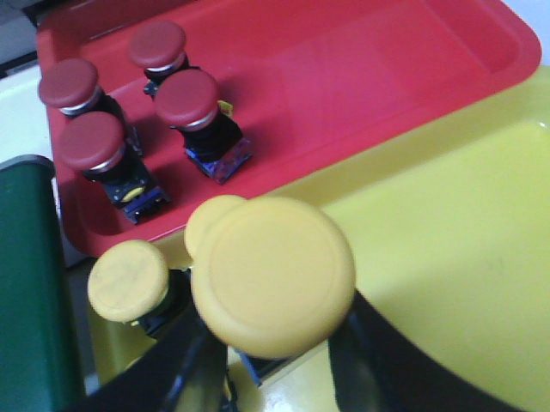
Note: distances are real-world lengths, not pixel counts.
The direct distance between the point at (386, 400) and the point at (70, 196) works out to 26 cm.
Straight-line distance, the point at (492, 23) to the point at (177, 166): 25 cm.
In camera coordinates, the point at (314, 40) has a depth of 35 cm.
From the point at (449, 148) to the point at (314, 40) it is 14 cm.
Looking through the camera, the point at (177, 166) is about 31 cm away.
Relative to the camera, the point at (492, 23) sits at a depth of 30 cm.
